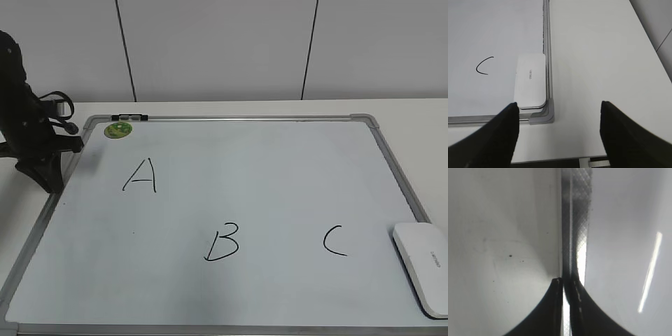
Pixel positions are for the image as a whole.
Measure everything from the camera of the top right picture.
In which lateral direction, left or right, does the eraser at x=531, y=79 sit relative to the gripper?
left
